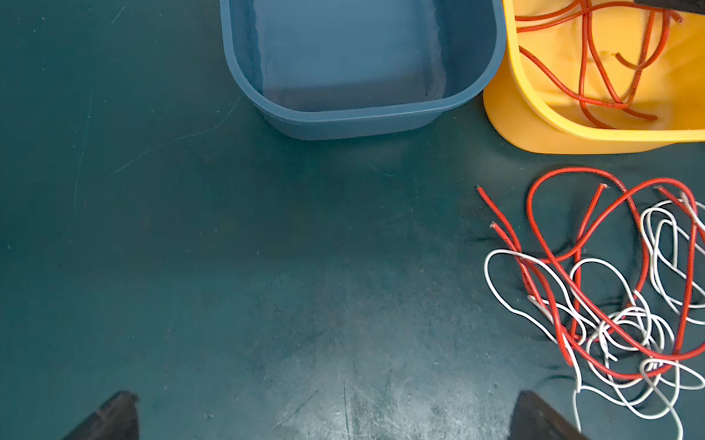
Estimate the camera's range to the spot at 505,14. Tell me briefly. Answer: The spot at 505,14 appears at a camera distance of 8.9 inches.
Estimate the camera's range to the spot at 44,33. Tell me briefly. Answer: The spot at 44,33 appears at a camera distance of 10.2 inches.
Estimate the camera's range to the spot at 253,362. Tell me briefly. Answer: The spot at 253,362 appears at a camera distance of 9.6 inches.
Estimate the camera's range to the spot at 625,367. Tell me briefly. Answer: The spot at 625,367 appears at a camera distance of 10.7 inches.
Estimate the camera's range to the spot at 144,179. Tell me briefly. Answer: The spot at 144,179 appears at a camera distance of 9.9 inches.
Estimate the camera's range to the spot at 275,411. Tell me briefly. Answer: The spot at 275,411 appears at a camera distance of 9.5 inches.
